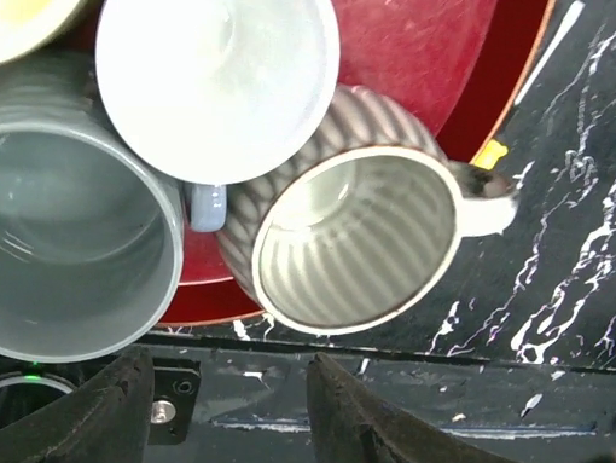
Operator: To lose sight of the grey-green cup at pixel (40,220) as quickly as possible by panning, which way should the camera go, left or right?
Robot: right
Operator: Would a leftward sideways sweep of the gripper, in the camera's view, be the direction that could clip the grey-green cup at pixel (40,220)?
Robot: yes
